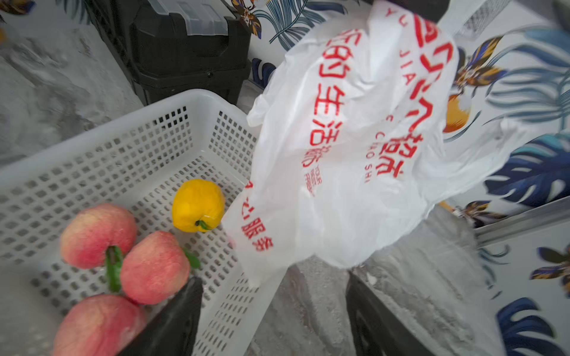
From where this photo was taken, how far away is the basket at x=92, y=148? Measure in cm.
~22.8 centimeters.

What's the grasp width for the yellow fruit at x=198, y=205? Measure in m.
~0.069 meters.

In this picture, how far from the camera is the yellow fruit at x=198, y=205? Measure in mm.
~271 millimeters.

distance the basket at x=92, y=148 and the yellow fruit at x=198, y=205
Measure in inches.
~5.2 inches.

